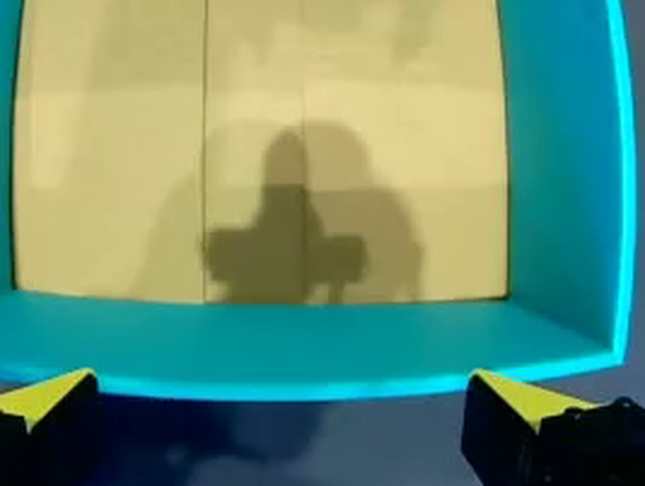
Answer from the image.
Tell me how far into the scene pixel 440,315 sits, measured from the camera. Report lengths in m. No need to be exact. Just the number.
0.32
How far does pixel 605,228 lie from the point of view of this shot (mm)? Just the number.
230
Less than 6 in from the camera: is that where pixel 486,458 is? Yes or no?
yes
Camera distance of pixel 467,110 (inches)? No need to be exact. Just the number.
13
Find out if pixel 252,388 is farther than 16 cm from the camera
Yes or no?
yes
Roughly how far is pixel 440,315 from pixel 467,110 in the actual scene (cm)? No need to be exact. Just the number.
14
